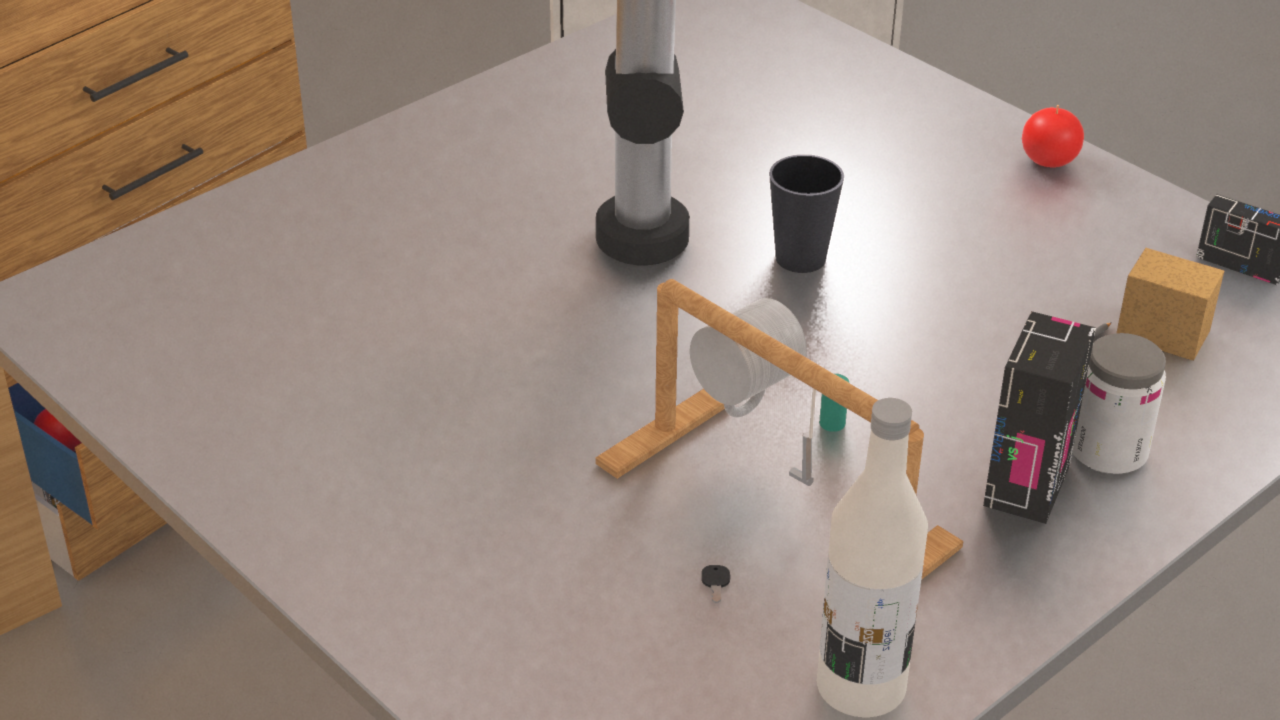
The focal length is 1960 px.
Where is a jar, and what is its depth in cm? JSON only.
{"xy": [1120, 403], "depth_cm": 181.5}
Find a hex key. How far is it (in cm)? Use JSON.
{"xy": [806, 462], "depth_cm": 176.5}
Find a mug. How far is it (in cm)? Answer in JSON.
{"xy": [740, 364], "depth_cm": 177.4}
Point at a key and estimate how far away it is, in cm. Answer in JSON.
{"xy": [715, 579], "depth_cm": 175.6}
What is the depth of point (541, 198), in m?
2.240
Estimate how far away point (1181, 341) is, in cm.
200.6
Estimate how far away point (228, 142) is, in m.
3.064
